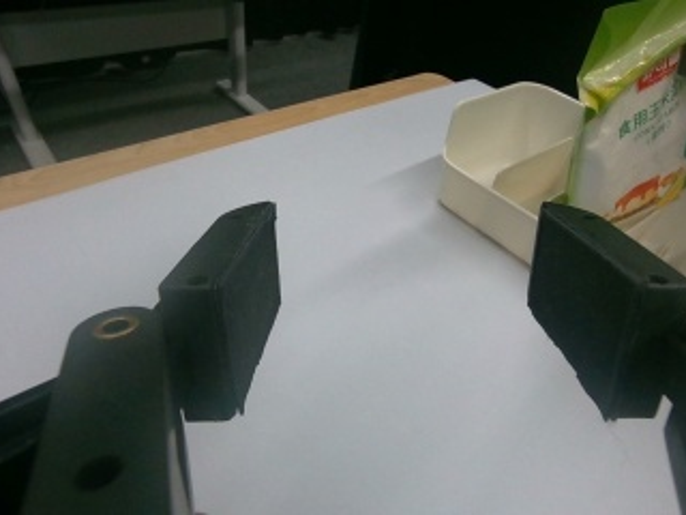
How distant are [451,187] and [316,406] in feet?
0.747

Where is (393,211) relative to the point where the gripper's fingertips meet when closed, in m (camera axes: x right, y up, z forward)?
(0.034, 0.037, 0.315)

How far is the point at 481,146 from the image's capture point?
44.8cm

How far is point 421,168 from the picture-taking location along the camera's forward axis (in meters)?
0.482

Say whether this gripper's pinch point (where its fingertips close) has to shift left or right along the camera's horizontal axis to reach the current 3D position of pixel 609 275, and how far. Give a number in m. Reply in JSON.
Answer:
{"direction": "right", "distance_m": 0.033}

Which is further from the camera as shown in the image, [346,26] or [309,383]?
[346,26]

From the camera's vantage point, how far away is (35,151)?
152.2 cm

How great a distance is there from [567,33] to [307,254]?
96.3cm

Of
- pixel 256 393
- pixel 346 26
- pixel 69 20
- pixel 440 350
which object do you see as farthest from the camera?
pixel 346 26

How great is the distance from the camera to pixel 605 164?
286 mm

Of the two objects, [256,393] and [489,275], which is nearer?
[256,393]

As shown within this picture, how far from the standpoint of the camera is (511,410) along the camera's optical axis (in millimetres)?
284

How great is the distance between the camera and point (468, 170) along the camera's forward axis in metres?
0.448

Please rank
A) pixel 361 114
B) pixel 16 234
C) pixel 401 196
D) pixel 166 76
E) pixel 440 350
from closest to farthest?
pixel 440 350
pixel 16 234
pixel 401 196
pixel 361 114
pixel 166 76

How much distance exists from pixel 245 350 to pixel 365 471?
195 millimetres

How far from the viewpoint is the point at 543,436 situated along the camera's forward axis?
272 mm

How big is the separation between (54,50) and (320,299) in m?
1.619

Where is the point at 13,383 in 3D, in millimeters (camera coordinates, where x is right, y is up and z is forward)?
(-180, -69, 268)

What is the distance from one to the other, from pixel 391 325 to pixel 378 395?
5.7 centimetres

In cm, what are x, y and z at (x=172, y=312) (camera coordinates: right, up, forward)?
(-2.6, -0.8, 7.3)

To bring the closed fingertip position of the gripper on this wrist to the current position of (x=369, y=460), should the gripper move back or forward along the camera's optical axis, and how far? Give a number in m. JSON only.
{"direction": "forward", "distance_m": 0.147}

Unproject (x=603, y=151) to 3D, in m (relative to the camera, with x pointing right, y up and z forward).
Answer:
(0.163, 0.067, 0.279)

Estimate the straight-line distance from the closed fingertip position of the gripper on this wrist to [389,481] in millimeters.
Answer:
187

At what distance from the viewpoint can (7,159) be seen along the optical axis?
153.2 cm

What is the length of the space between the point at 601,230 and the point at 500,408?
22.6 cm

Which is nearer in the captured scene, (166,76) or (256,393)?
(256,393)

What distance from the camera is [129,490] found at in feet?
0.158
